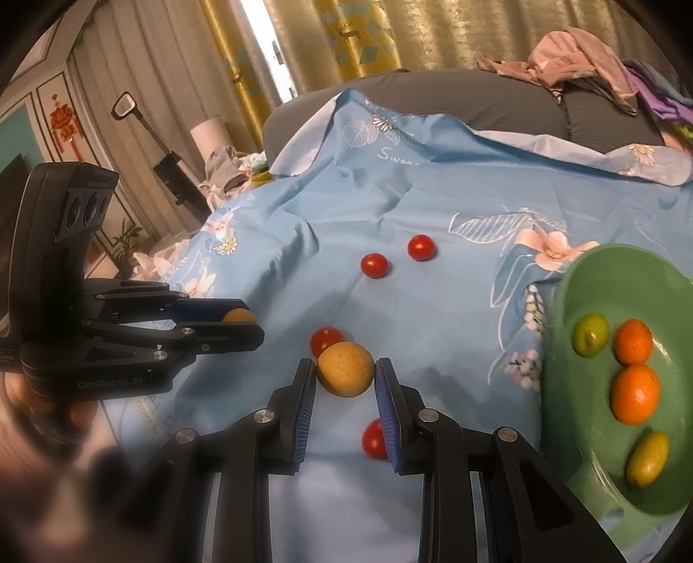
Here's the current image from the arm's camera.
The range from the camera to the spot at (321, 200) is forty-five centimetres.
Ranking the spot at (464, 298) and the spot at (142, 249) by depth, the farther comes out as the spot at (142, 249).
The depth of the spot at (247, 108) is ninety-three centimetres.
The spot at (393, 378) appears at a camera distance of ten centimetres.
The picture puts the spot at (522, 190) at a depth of thirty-two centimetres.
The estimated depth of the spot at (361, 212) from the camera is thirty-three centimetres.
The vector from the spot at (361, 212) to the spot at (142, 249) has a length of two hundred thirty-nine centimetres.
